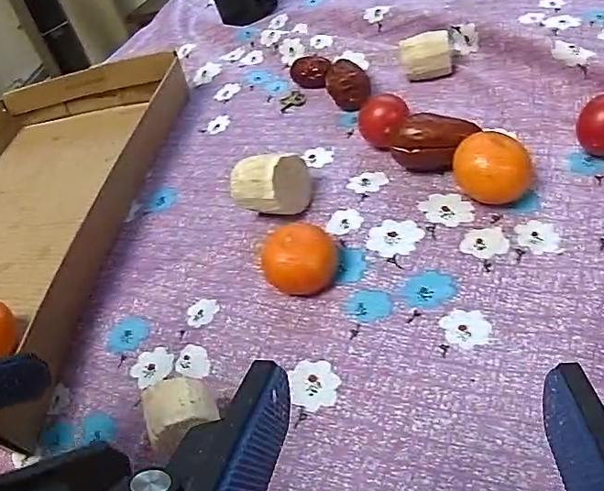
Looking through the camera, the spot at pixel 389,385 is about 21 cm away.
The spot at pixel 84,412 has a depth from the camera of 25 cm.
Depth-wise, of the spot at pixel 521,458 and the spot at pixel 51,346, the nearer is the spot at pixel 521,458.
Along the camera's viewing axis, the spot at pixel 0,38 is 193 cm out.
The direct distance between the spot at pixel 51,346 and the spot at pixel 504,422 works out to 22 cm.
